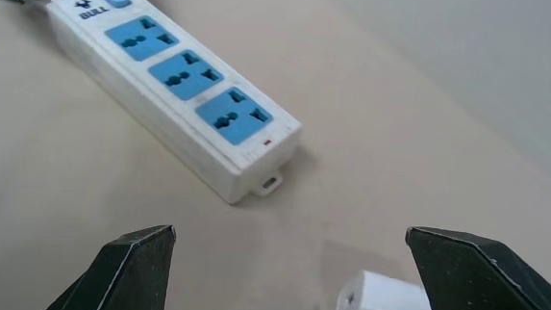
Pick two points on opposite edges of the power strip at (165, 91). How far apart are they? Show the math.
Actual span ≈ 6.3 cm
Edges: (139, 121), (205, 48)
Apparent span = √((205 − 139)² + (121 − 48)²) = 98 px
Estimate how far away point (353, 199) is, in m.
0.250
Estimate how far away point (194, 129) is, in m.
0.211
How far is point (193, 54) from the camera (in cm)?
24.0
